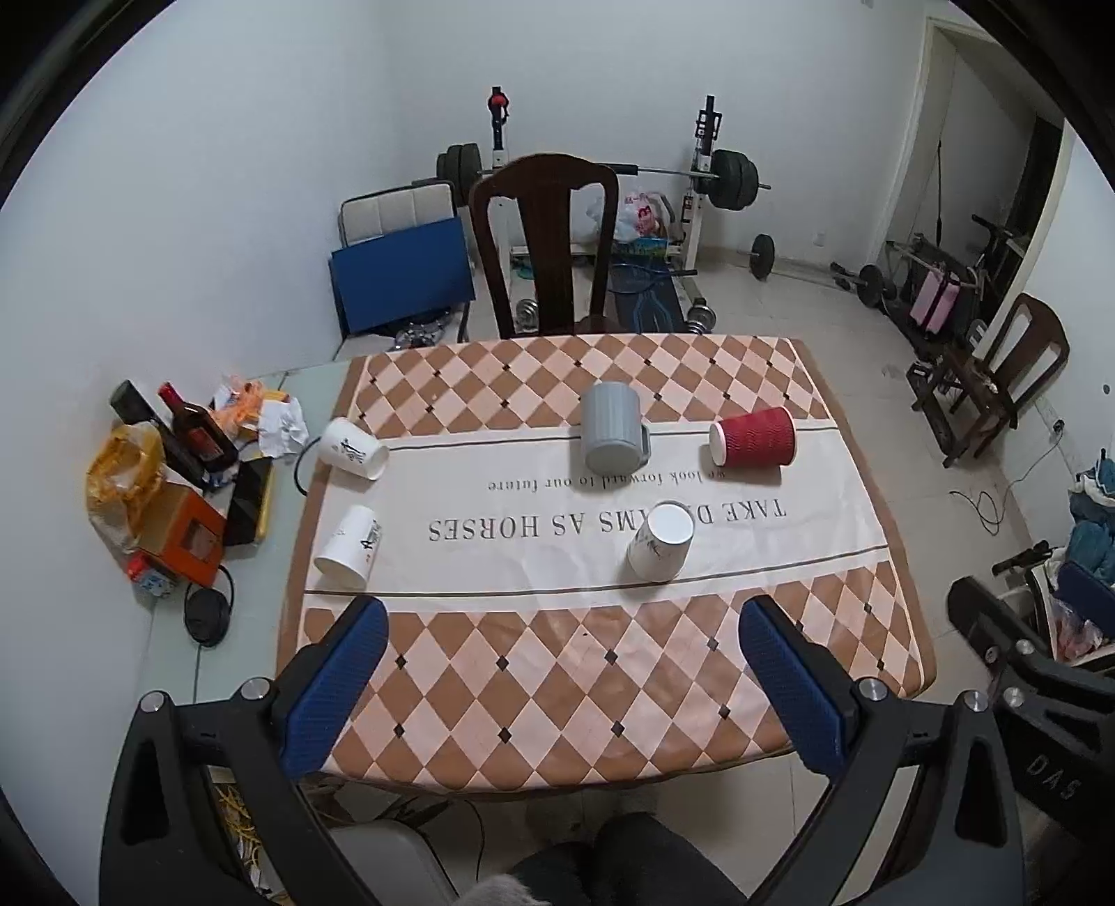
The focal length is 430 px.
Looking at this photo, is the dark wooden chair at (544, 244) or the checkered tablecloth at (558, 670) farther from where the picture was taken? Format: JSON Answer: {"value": "dark wooden chair"}
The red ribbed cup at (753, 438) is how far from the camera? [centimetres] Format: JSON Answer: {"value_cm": 54.2}
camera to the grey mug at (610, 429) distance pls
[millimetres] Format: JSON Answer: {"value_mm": 538}
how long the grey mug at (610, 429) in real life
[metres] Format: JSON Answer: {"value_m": 0.130}
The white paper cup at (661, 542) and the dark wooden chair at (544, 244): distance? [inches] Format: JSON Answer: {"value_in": 38.8}
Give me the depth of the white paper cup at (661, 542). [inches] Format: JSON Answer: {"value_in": 17.3}
